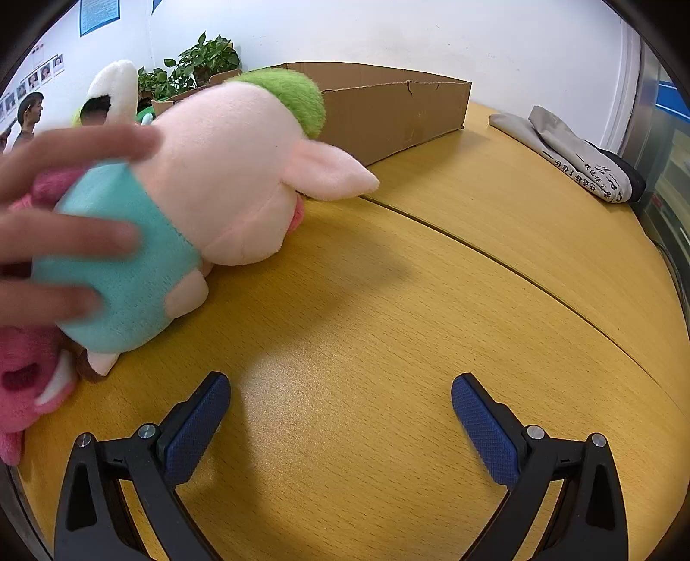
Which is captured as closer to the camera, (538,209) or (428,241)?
(428,241)

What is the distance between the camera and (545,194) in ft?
0.77

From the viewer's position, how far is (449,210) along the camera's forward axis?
0.19 m

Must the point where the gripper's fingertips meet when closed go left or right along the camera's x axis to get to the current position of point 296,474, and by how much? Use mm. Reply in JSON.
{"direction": "left", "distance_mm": 20}

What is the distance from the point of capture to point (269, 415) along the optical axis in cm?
10.6

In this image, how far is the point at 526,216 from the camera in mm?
199

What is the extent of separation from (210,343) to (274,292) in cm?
4.6

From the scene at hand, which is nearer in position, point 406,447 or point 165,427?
point 165,427

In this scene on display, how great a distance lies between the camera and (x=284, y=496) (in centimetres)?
8.5

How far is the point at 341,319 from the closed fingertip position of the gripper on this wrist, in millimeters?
26

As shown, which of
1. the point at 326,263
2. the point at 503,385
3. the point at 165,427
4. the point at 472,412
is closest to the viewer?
the point at 165,427

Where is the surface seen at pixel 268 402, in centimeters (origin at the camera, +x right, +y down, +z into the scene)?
(-3.3, 4.8, 11.0)

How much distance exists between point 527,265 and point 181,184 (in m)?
0.22

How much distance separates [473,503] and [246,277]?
0.17m

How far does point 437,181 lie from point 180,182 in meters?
0.22

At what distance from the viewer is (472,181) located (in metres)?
0.23

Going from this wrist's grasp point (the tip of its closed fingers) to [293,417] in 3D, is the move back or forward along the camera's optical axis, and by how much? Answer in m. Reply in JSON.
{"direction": "back", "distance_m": 0.023}

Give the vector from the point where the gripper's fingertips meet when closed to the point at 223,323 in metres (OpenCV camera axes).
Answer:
(-0.065, -0.022, 0.005)

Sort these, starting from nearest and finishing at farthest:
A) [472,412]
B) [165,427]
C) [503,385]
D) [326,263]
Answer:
[165,427]
[472,412]
[503,385]
[326,263]

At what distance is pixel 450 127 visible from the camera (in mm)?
308

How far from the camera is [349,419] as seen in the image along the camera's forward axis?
0.11 m

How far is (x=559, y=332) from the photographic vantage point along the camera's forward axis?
12.7cm

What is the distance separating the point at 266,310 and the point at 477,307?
120 millimetres

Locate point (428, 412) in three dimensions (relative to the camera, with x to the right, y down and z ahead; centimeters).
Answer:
(4.0, 5.2, 10.7)

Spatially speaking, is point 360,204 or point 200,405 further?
point 360,204

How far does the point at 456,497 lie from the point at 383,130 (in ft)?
0.88

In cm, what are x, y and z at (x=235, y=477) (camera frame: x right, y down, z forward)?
(-4.6, 7.8, 8.8)
